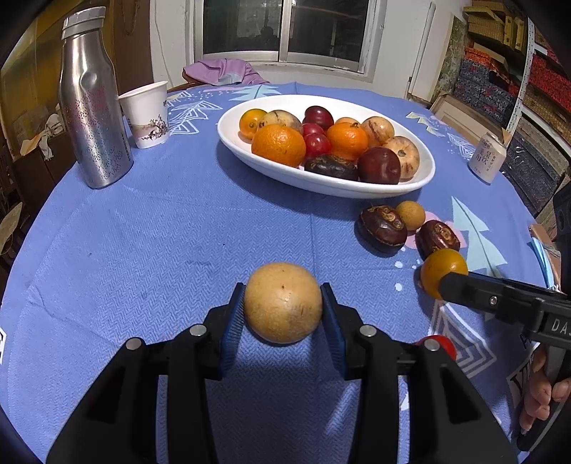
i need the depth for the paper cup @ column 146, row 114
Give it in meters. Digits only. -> 0.208
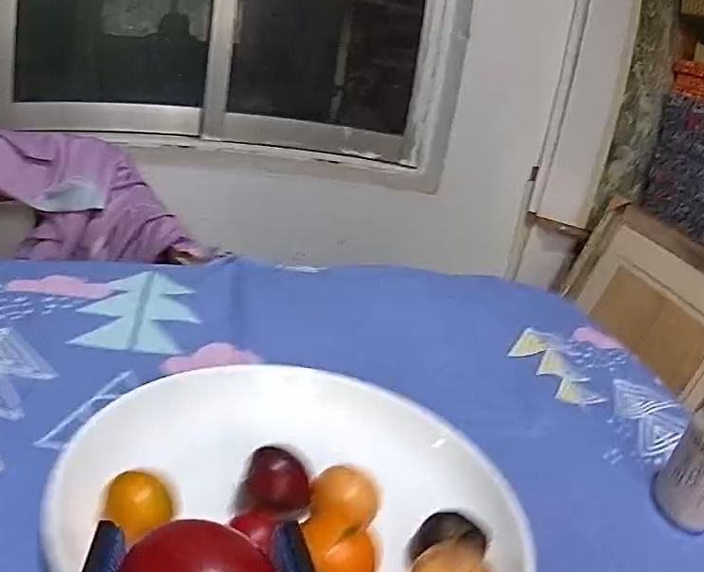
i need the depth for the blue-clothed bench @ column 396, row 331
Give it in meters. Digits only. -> 0.567
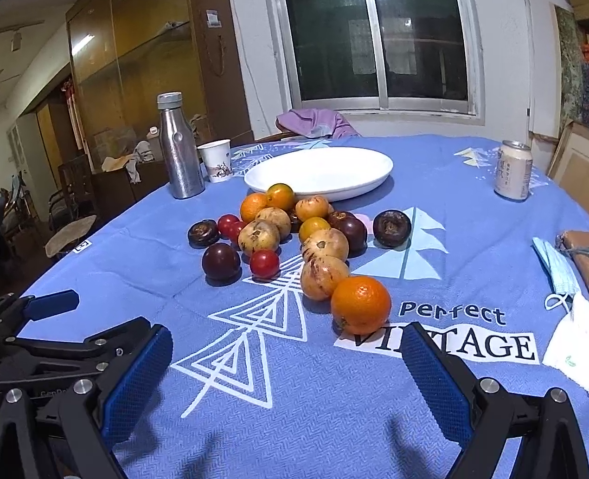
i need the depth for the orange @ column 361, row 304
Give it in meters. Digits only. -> 0.193
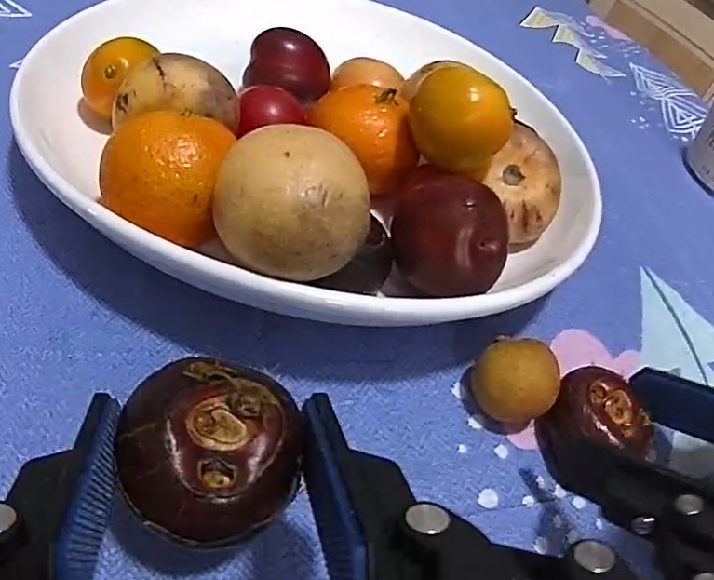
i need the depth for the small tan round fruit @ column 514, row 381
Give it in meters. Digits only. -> 0.174
